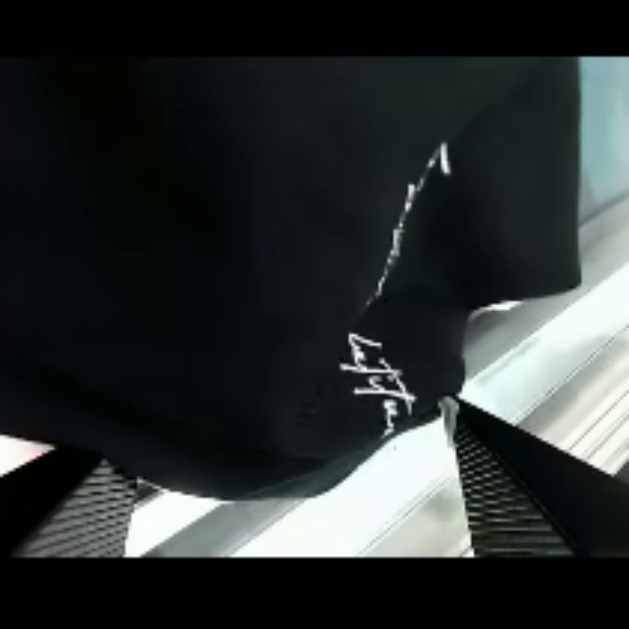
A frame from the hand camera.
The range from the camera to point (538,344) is 35 cm.
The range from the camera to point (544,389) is 37 cm.
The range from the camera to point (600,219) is 39 cm.
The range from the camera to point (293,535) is 26 cm.
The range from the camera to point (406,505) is 30 cm.
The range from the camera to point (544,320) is 36 cm.
